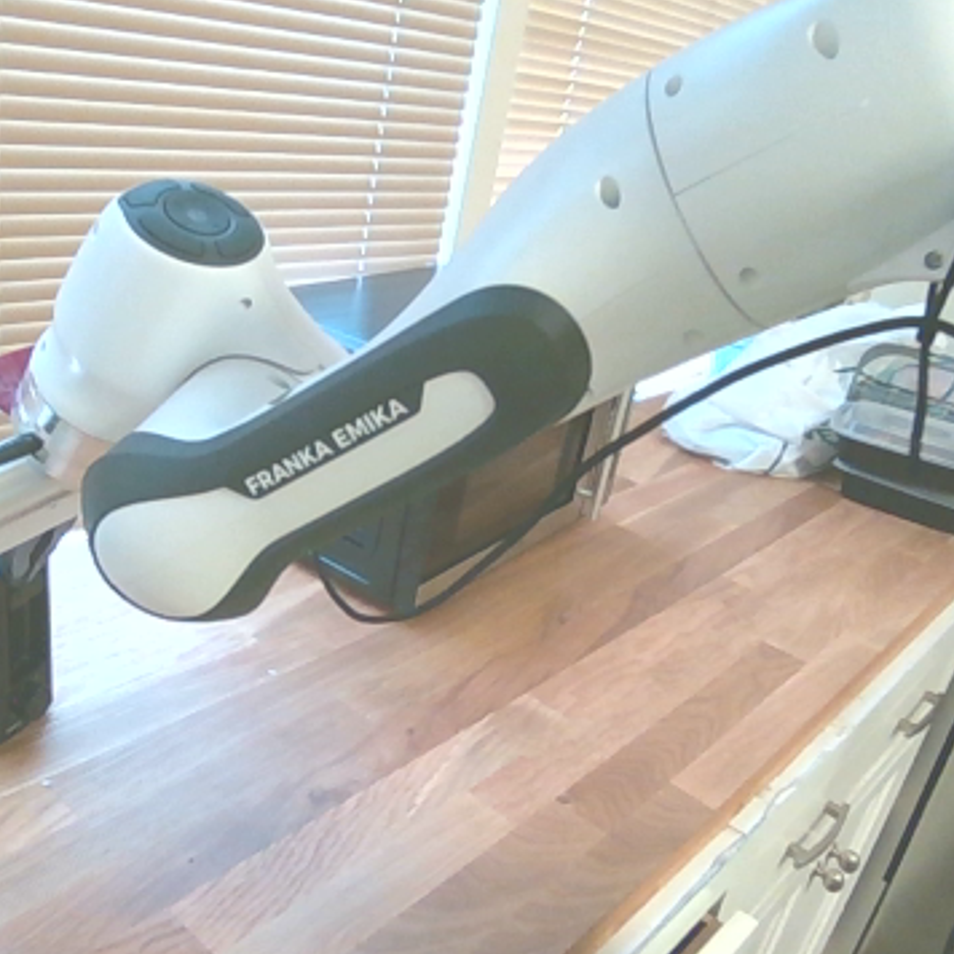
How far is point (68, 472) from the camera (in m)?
0.59
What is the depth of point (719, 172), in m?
0.36
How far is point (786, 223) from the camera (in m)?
0.36
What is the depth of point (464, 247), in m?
0.41
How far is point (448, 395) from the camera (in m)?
0.40
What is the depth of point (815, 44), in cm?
34.0
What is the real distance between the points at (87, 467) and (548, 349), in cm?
30.4
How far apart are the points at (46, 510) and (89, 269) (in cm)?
18.4
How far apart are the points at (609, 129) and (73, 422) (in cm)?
31.7
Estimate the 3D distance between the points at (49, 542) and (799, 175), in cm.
53.0
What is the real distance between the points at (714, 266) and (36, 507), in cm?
41.6
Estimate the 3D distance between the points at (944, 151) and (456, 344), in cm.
16.7
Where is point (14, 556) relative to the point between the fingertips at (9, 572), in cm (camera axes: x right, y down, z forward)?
1.9, -1.3, -4.3
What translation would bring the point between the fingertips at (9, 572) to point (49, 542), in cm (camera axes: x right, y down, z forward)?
3.8, -2.2, -3.1
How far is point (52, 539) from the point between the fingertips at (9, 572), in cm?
5.6
